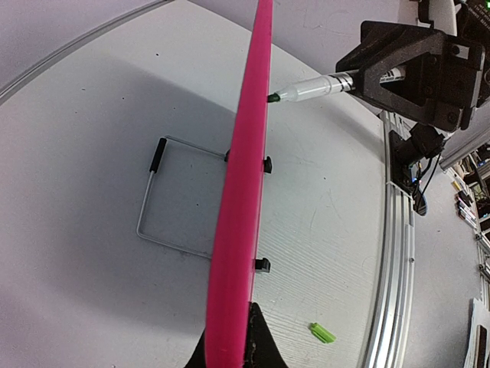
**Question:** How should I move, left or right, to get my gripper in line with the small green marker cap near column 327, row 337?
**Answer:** Right.

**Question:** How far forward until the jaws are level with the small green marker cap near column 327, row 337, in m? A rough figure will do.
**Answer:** About 0.12 metres.

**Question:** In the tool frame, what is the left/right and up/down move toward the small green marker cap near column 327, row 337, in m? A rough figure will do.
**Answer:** 0.12 metres right, 0.24 metres down.

